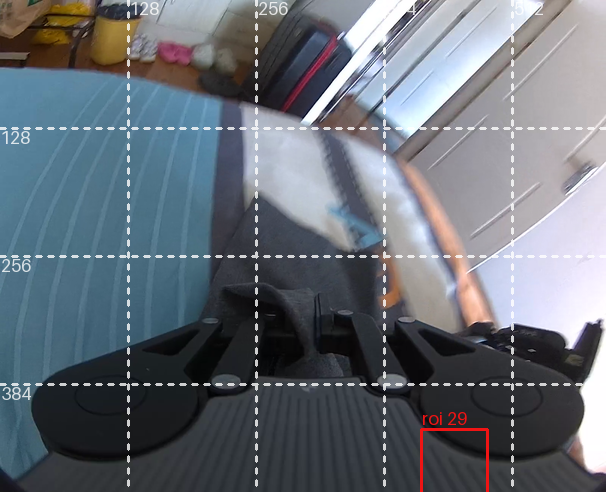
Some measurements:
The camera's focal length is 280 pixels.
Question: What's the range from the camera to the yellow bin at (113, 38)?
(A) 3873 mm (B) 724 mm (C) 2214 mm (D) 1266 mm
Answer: (B)

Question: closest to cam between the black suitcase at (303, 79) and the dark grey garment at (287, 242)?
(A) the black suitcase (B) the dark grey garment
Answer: (B)

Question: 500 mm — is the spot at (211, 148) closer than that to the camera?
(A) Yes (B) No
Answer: (A)

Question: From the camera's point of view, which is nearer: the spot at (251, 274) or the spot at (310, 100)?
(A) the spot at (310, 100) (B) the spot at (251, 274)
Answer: (B)

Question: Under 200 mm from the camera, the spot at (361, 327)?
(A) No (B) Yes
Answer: (B)

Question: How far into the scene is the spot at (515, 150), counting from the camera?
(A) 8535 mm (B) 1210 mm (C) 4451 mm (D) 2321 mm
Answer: (B)

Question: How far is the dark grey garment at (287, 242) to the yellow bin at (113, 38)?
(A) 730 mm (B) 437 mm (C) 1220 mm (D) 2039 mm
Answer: (C)

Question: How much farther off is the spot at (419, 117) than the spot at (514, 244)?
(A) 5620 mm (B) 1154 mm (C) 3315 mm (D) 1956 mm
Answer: (B)

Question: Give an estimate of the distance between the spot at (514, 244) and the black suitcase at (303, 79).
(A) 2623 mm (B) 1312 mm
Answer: (B)

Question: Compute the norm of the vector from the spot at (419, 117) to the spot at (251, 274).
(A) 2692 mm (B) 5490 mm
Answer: (A)

